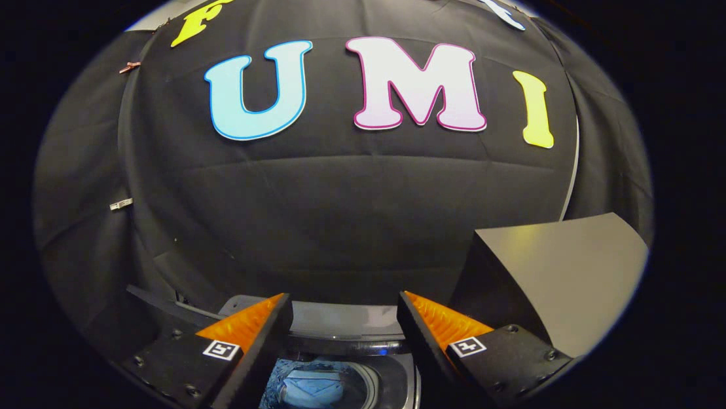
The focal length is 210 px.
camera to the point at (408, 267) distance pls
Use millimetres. 621 millimetres
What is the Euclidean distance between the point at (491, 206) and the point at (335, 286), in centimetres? 56.4 centimetres
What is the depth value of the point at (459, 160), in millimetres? 502 millimetres
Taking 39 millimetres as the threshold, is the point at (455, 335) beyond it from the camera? yes
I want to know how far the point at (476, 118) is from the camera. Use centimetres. 45.8 centimetres
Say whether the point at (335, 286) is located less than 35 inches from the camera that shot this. yes
